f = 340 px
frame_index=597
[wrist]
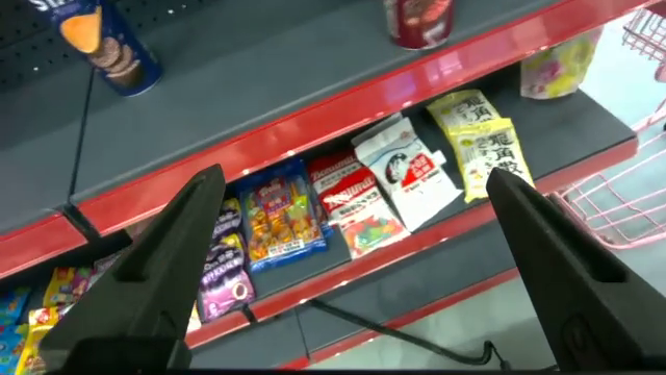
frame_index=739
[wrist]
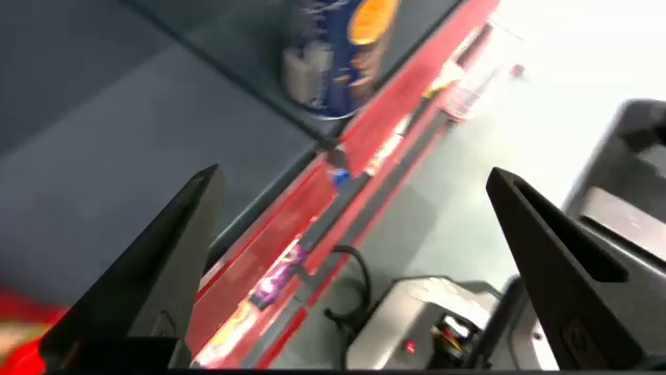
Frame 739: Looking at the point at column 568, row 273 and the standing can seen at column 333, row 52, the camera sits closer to the point at column 568, row 273.
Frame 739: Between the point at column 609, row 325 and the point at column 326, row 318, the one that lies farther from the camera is the point at column 326, row 318.
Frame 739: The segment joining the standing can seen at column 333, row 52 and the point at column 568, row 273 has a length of 0.157 m.
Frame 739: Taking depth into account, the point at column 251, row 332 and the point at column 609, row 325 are 0.566 m apart.
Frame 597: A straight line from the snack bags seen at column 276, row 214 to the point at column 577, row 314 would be 0.681 m long.
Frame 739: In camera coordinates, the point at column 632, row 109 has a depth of 0.476 m.
